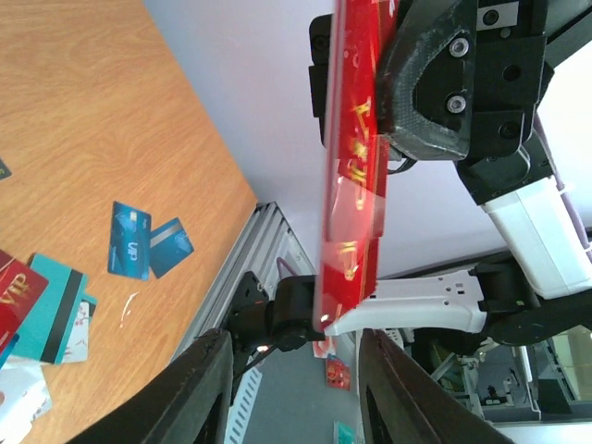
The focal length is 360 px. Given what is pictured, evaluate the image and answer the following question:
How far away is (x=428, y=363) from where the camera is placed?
323.5 centimetres

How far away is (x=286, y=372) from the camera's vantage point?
24.66 inches

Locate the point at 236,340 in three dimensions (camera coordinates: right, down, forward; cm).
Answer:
(-8.0, 17.1, 50.9)

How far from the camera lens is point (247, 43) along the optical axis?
1.992ft

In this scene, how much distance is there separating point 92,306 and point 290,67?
0.477m

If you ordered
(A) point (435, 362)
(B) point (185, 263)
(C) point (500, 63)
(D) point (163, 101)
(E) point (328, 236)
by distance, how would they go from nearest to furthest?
(E) point (328, 236) → (C) point (500, 63) → (B) point (185, 263) → (D) point (163, 101) → (A) point (435, 362)

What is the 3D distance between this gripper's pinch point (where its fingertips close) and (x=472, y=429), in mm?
50

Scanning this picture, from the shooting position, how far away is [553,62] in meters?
0.218

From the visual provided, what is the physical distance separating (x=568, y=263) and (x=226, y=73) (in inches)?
22.47

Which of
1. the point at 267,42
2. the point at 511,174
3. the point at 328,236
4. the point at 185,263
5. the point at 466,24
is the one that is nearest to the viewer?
the point at 328,236

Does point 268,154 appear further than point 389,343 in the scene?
Yes

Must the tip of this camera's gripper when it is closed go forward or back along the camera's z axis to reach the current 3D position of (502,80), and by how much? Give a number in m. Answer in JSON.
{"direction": "forward", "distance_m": 0.062}

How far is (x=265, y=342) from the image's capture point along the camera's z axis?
0.495m

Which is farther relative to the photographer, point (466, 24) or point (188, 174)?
point (188, 174)

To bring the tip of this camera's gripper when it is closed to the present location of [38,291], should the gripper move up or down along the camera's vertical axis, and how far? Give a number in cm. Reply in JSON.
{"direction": "down", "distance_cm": 2.9}

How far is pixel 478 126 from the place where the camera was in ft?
0.524

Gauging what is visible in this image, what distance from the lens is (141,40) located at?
53.8 cm

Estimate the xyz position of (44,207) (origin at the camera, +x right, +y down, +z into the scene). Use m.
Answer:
(-0.235, -0.011, 0.340)

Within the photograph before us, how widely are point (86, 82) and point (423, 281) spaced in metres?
0.471

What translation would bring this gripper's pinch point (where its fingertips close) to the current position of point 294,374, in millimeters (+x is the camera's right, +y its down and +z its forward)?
(2, 244, 553)

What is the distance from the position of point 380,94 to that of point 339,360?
0.796 m

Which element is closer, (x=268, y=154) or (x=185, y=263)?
(x=185, y=263)

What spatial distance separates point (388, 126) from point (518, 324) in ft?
1.267

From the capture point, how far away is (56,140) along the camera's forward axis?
1.214 ft

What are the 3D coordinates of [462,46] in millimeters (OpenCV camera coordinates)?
(66, -67, 138)

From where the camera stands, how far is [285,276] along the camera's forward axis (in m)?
0.727

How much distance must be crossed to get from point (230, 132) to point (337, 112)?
650 mm
